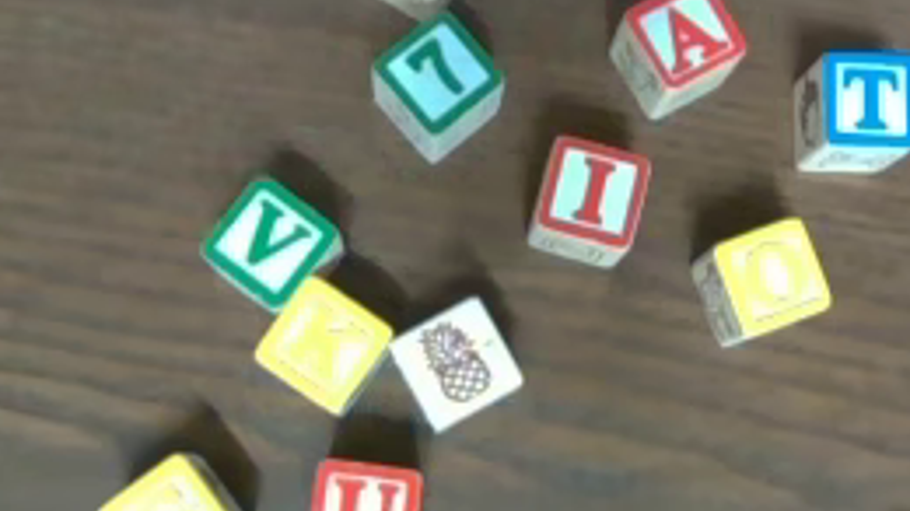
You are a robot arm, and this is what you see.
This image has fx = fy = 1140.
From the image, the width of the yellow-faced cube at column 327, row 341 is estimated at 3.1 cm.
